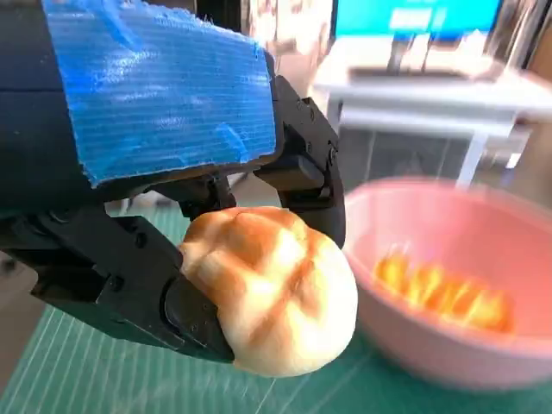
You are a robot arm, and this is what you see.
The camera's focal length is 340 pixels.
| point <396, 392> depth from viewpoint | 25.0 centimetres. |
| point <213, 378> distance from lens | 25.4 centimetres. |
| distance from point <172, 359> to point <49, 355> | 9.7 centimetres. |
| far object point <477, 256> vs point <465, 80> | Point <465, 80>. |
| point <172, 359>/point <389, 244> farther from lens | Point <389, 244>. |
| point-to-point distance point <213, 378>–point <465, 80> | 118.9 centimetres. |
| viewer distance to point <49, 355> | 26.4 centimetres. |
